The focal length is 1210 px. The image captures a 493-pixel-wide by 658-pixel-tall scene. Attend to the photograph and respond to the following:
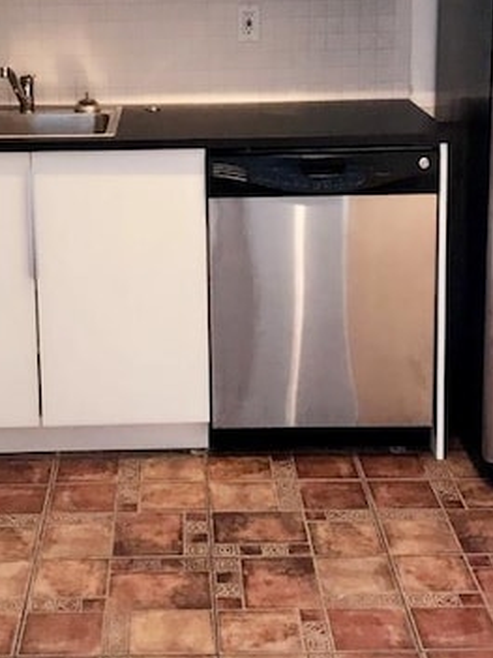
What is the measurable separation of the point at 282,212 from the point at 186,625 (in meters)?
0.95

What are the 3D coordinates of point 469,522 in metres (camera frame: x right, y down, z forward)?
(0.47, 0.41, 2.66)

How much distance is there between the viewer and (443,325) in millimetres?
2854

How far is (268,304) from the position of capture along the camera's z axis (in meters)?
2.81

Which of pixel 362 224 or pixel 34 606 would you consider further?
pixel 362 224

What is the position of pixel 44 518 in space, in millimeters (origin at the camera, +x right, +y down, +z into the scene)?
(-442, 409, 2663)

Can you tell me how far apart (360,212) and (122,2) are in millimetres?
864

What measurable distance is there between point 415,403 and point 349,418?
0.16 metres

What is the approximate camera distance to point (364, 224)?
276 cm

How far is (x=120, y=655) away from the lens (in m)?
2.19

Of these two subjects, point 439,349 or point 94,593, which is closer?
point 94,593

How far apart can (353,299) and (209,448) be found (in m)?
0.52

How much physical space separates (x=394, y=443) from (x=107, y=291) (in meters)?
0.80

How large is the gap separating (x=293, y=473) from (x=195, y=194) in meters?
0.69

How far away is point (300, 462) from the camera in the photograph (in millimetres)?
2926

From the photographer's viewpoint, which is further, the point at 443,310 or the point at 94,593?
the point at 443,310

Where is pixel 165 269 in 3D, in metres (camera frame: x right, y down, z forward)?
(-0.19, -0.14, 2.78)

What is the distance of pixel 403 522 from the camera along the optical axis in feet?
8.70

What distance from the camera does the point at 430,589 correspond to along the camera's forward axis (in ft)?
7.87

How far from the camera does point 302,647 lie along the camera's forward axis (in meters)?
2.21

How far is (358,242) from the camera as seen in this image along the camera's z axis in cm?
277
